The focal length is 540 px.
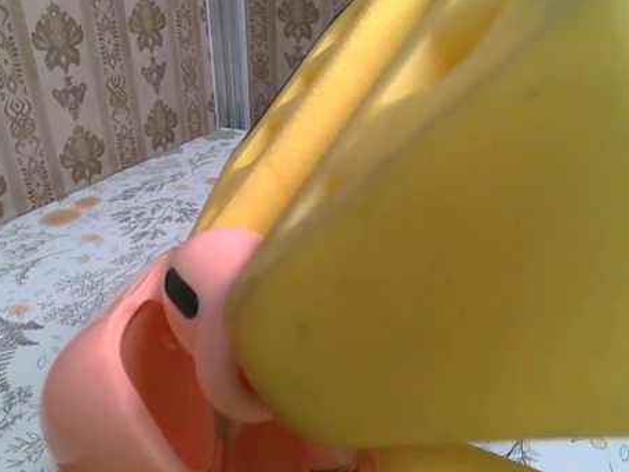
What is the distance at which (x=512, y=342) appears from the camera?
3.6 cm

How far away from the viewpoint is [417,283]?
1.42 inches

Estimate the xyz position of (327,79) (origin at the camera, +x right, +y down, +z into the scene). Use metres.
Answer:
(0.002, -0.021, 0.071)

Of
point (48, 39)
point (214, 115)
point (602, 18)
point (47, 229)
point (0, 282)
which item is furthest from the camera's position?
point (214, 115)

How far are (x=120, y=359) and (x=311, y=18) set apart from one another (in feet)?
2.551

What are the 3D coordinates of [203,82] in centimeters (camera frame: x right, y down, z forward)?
(-17.1, -23.6, 82.0)

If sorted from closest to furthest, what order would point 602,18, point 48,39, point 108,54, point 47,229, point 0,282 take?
point 602,18 → point 0,282 → point 47,229 → point 48,39 → point 108,54

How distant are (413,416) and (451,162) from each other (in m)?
0.019

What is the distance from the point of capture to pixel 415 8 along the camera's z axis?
0.079m

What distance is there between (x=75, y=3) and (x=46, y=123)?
0.140 m

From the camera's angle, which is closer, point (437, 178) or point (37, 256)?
point (437, 178)

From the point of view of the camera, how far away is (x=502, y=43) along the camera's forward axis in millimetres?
35

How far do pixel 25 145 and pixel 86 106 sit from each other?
9.5 cm

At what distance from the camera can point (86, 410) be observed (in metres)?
0.048

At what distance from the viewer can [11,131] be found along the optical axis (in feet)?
1.830

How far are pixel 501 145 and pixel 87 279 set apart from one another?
0.453 m

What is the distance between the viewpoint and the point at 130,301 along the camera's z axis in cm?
6.2

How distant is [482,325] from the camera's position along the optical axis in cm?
3.6

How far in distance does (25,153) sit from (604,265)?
646 millimetres

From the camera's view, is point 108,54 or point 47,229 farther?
point 108,54

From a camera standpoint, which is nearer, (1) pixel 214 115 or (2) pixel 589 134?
(2) pixel 589 134

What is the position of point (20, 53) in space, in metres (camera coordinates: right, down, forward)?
(-0.311, -0.193, 0.549)

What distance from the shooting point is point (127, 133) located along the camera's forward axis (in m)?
0.704
